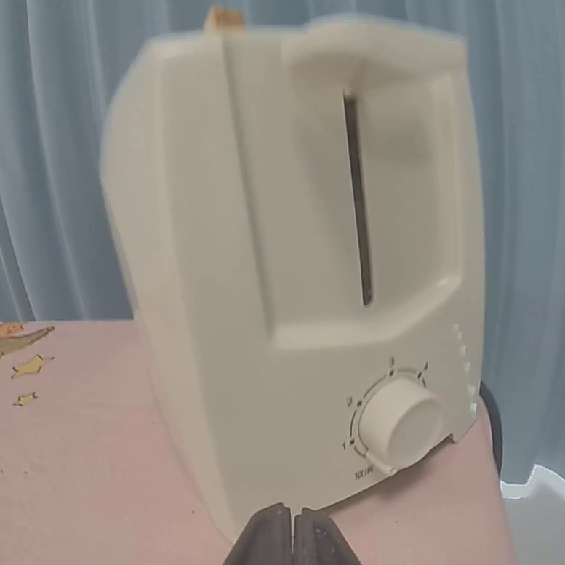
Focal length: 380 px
Tell me the distance between the camera and the dial. [m] No need to be exact. Just the number.

0.11

Find the true width of the dial. [m] No need to be exact. Just the number.

0.03

how far away is the toaster from the camera in this shot
[m] No need to be exact. Just the number.

0.09

